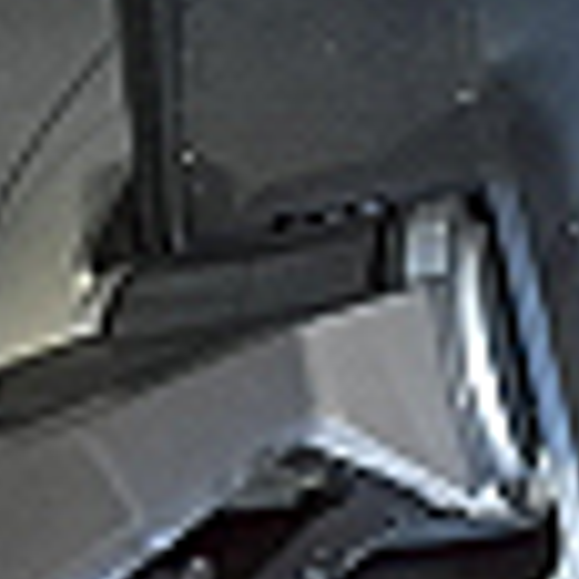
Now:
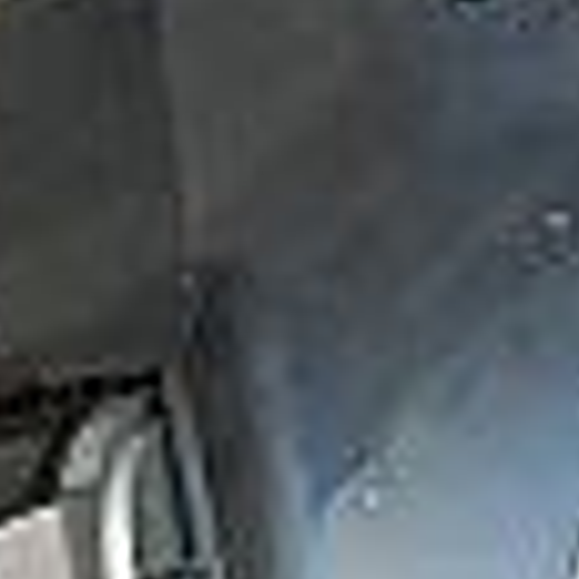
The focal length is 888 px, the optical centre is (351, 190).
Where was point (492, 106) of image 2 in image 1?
out of view
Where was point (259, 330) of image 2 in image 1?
[569, 139]
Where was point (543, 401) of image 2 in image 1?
out of view
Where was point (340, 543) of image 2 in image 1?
out of view
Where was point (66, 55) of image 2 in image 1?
out of view
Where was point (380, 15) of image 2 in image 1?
out of view
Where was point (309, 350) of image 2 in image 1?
out of view
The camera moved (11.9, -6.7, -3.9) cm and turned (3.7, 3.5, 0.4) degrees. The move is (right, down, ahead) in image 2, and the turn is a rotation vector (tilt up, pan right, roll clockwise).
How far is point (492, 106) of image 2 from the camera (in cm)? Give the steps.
In image 1: out of view, so can't triangulate
Depth ≈ 42.2 cm
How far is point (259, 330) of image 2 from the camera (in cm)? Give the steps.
In image 1: (569, 139)
Lens distortion: small
Without the rotation = (569, 139) rotated by (-3.7, -3.5, -0.4) degrees = (512, 195)
Shift in x = 512 - 259 = 253 px
Pixels from centre = 512 - 351 = 161 px
Depth = (focal length · move right - pixels from centre · move ahead) / shift = (888 · 11.9 - 161 · (-3.9)) / 253 = (10567.2 - (-627.9)) / 253 = 11195.1 / 253 = 44.2 cm
